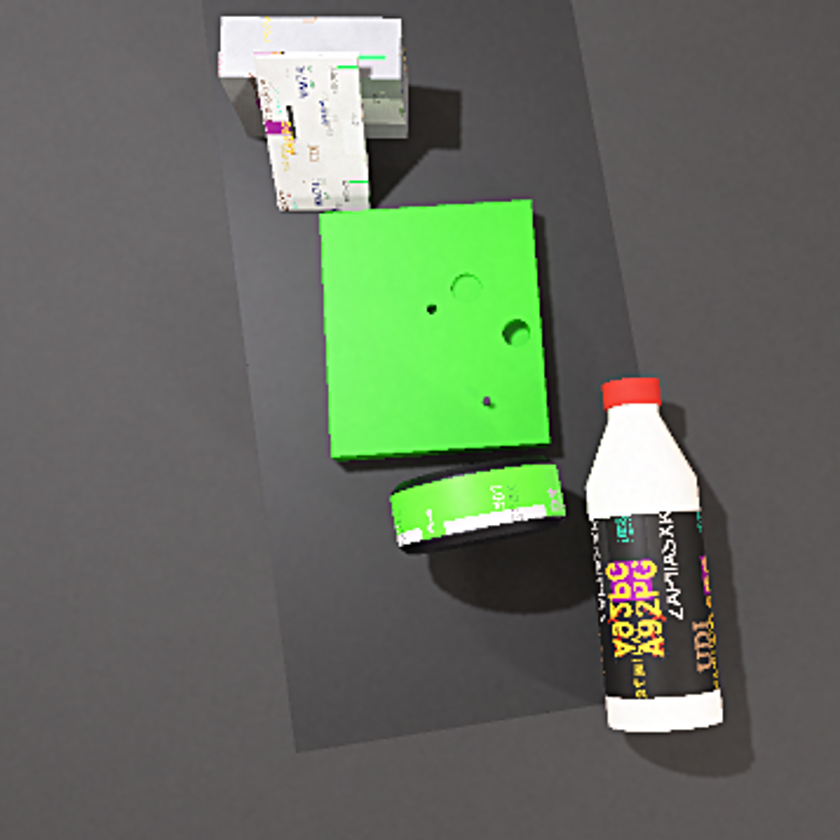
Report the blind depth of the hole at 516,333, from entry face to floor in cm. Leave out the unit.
1.2
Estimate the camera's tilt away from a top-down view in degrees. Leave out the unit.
9
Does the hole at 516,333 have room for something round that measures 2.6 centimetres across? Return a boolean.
false
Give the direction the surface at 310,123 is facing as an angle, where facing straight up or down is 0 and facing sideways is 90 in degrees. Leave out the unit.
61
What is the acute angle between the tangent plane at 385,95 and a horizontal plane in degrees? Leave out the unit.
90
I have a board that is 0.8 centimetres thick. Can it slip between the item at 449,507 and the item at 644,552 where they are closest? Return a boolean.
true
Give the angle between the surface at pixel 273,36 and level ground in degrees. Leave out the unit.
0
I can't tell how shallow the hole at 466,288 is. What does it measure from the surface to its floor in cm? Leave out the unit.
0.3
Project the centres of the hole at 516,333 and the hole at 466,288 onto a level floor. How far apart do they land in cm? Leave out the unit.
3.7
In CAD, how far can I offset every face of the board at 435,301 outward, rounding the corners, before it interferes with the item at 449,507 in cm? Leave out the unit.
1.2
